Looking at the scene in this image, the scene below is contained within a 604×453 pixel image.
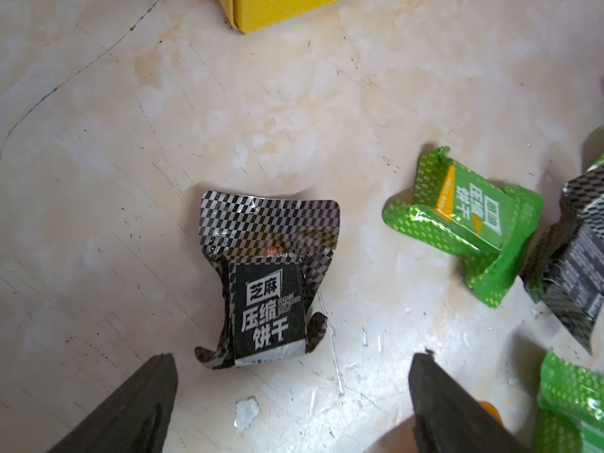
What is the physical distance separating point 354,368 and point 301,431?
0.121ft

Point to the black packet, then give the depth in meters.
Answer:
(263, 283), 0.122 meters

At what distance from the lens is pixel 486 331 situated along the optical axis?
167mm

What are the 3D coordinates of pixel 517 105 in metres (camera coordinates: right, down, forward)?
(0.141, -0.075, 0.191)

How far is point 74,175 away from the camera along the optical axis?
0.124m

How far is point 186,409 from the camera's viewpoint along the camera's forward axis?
0.127 meters

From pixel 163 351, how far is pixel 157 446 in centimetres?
4.5

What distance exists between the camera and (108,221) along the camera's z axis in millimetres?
126

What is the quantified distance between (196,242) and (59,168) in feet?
0.228

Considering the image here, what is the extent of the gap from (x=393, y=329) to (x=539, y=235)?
0.363 feet

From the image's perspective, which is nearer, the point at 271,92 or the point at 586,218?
the point at 271,92

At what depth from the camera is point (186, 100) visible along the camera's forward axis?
14.0 centimetres

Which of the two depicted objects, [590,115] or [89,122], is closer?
[89,122]

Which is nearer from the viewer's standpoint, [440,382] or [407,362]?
[440,382]

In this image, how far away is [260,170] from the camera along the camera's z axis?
146mm

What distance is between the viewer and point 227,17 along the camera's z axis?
0.149m

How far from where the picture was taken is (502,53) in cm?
19.3

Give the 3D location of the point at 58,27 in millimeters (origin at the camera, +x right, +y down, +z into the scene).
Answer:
(-120, -92, 128)
